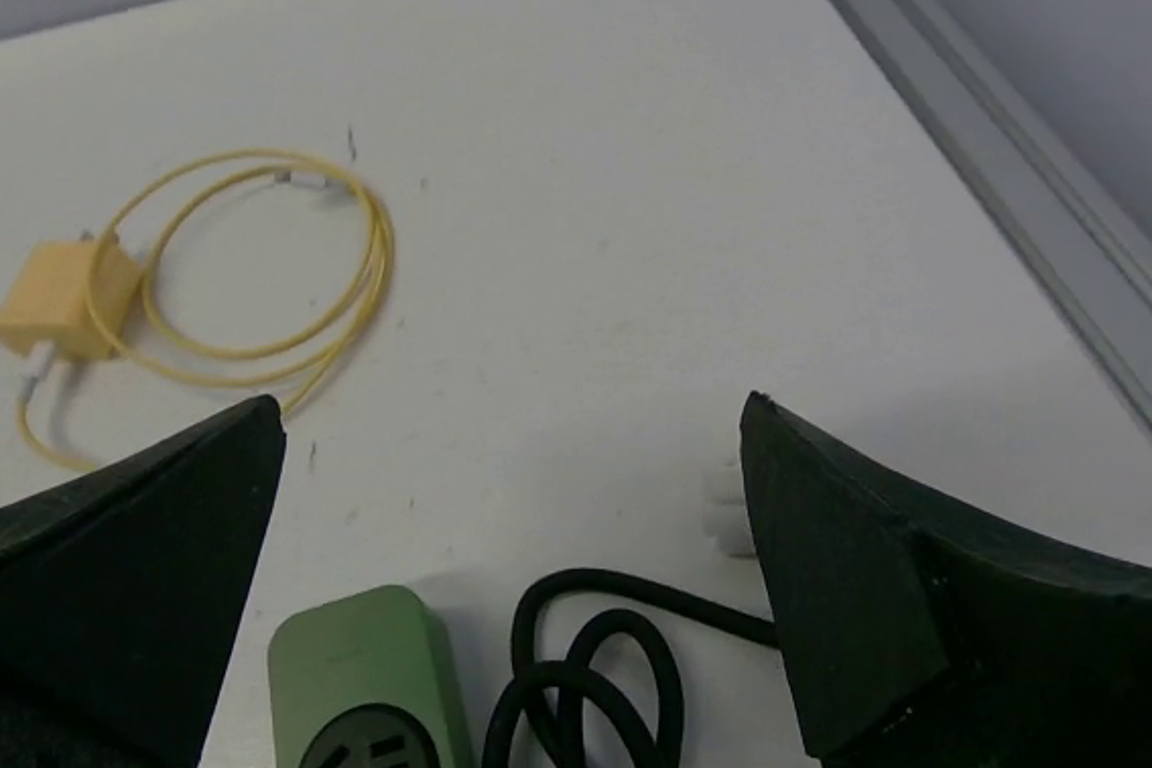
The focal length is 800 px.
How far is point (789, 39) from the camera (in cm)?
38.1
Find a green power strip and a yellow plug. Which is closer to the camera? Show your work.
Green power strip: pixel (370, 730), depth: about 20.2 cm
Yellow plug: pixel (41, 309), depth: about 30.7 cm
Compare the depths: 20.2 < 30.7
Closer to the camera: green power strip
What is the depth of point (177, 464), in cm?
11.0
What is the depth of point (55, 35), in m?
0.468
